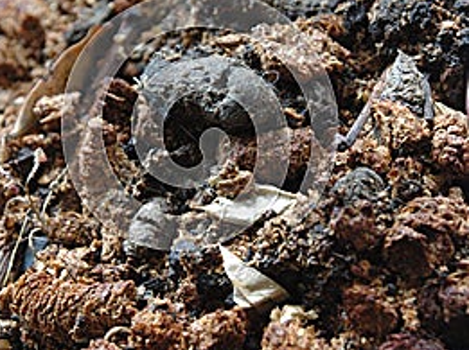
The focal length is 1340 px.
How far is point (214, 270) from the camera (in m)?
0.277
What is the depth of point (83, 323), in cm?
27.4
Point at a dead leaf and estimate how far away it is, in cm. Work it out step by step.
Pixel: (49, 85)
Endpoints: (9, 139), (97, 26)
Size in pixels = √((97 − 9)² + (139 − 26)²) = 143 px
True size ≈ 3.5 cm
Depth = focal length × true size ÷ size in pixels = 1340 × 3.5 ÷ 143 = 32.8 cm
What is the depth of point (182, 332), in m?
0.270
